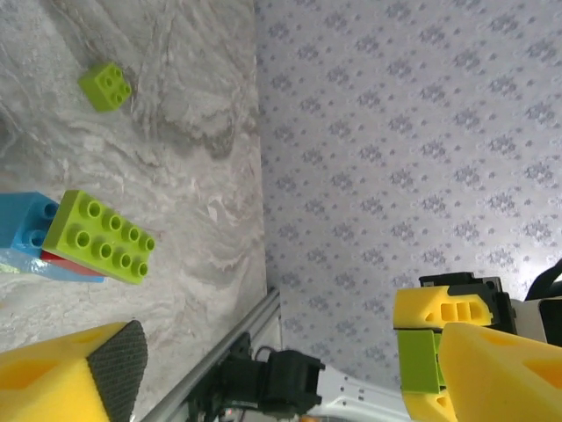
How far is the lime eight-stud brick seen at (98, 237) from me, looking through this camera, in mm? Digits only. 180
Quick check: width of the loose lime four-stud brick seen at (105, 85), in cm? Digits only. 3.8
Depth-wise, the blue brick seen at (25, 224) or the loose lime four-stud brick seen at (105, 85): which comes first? blue brick
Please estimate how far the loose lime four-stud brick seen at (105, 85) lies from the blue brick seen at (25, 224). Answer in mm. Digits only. 168
